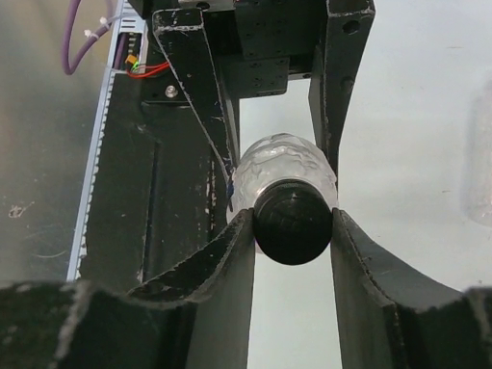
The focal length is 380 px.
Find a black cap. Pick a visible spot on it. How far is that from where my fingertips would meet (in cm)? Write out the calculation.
Where the fingertips would meet: pixel (293, 216), depth ≈ 14.9 cm
Black cap: pixel (294, 217), depth ≈ 14.1 cm
Ahead = object depth - fingertip depth = 14.1 - 14.9 = -0.8 cm
Right of the fingertips ≈ 0.0 cm
Down from the fingertips ≈ -0.1 cm
Total distance = √(ahead² + right² + down²) = √((-0.8)² + 0.0² + (-0.1)²) = 0.8 cm
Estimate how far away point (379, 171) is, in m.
0.440
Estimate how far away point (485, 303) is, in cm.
3.4
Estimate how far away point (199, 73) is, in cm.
18.0
